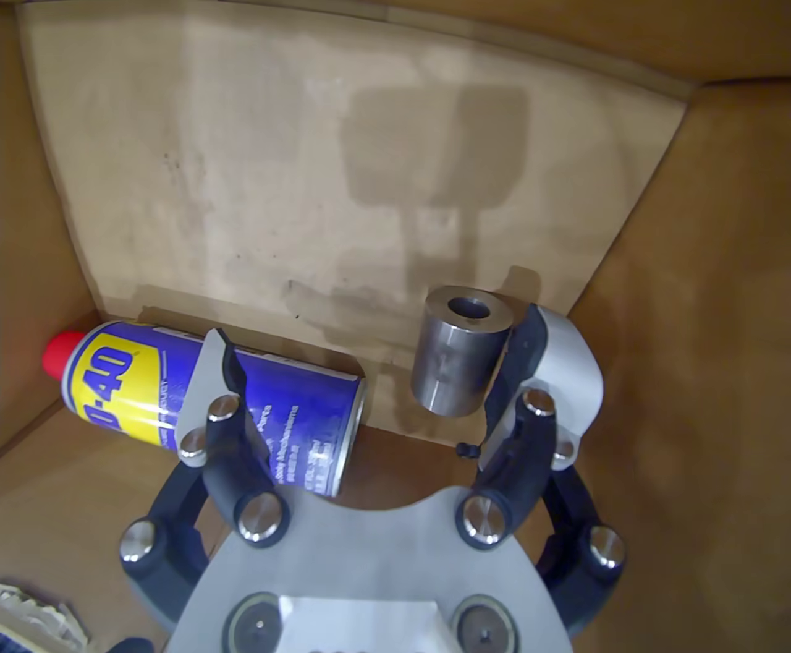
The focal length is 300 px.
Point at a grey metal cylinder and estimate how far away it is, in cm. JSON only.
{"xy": [465, 327], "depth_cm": 10.2}
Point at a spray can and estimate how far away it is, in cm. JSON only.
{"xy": [125, 377], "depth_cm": 14.3}
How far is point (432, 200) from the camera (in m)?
0.126
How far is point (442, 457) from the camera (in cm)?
20.1
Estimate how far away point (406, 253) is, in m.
0.140
